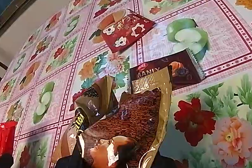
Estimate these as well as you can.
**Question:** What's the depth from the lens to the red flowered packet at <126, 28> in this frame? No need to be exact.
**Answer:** around 10 inches

